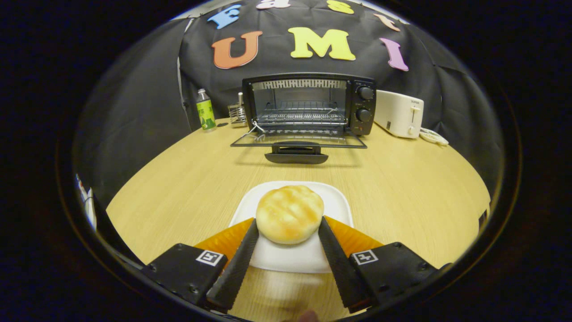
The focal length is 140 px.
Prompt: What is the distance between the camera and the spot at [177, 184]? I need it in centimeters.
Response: 22.9 cm.

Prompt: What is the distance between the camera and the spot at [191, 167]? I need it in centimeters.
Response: 28.1 cm.

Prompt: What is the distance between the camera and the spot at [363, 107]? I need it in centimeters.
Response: 30.0 cm.

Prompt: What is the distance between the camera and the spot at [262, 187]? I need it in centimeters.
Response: 21.1 cm.

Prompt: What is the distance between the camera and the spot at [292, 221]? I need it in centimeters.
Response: 11.2 cm.

